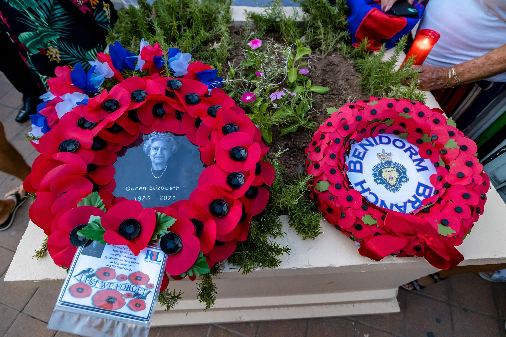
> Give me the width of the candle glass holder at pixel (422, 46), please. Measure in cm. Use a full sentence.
Width-wise, the candle glass holder at pixel (422, 46) comes in at 5.3 cm.
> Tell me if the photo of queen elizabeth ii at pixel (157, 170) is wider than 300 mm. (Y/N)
N.
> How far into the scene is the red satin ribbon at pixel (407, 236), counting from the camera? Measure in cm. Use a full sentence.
Relative to the camera, the red satin ribbon at pixel (407, 236) sits at a depth of 62.4 cm.
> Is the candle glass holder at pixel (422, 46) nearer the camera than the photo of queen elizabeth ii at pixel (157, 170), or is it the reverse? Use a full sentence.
Between the photo of queen elizabeth ii at pixel (157, 170) and the candle glass holder at pixel (422, 46), the nearer to the camera turns out to be the photo of queen elizabeth ii.
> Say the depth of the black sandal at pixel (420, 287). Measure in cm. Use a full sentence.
From where the picture was taken, the black sandal at pixel (420, 287) is about 111.0 cm away.
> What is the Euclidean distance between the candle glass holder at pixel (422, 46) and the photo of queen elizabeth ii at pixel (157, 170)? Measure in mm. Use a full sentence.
distance from the candle glass holder at pixel (422, 46) to the photo of queen elizabeth ii at pixel (157, 170) is roughly 785 mm
